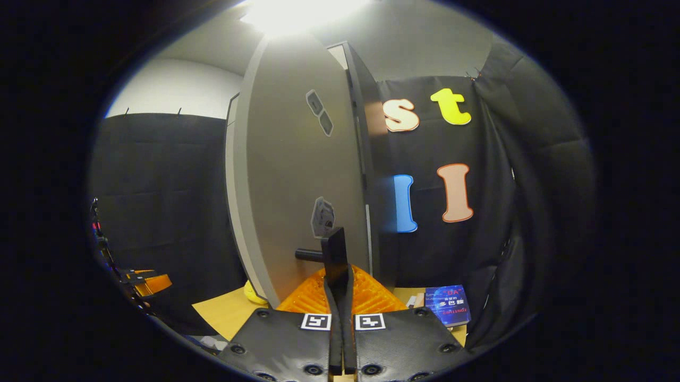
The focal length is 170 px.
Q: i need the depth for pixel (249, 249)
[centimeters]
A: around 9.5 cm
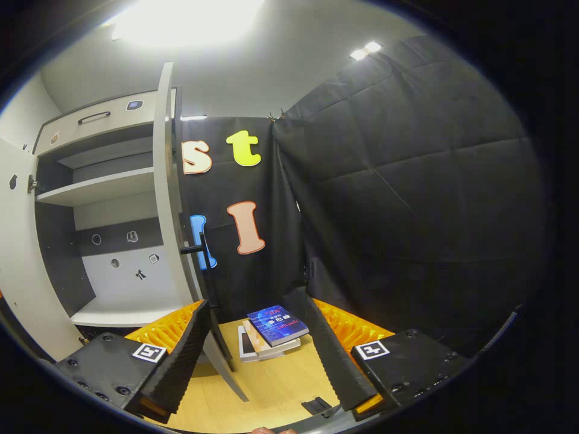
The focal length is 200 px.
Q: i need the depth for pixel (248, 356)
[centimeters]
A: around 51.7 cm
